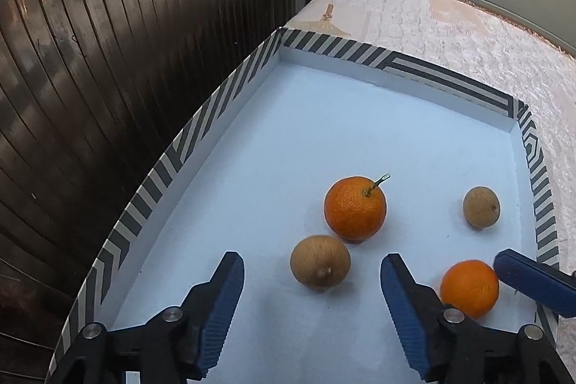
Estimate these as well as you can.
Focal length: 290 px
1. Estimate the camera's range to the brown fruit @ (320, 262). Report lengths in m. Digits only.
0.111
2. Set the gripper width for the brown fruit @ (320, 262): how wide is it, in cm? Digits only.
2.5
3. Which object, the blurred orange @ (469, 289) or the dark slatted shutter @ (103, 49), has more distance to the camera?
dark slatted shutter
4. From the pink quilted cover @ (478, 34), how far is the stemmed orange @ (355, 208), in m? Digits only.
0.393
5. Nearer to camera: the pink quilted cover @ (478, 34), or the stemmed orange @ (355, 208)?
stemmed orange
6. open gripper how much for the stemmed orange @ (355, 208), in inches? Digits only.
1.2
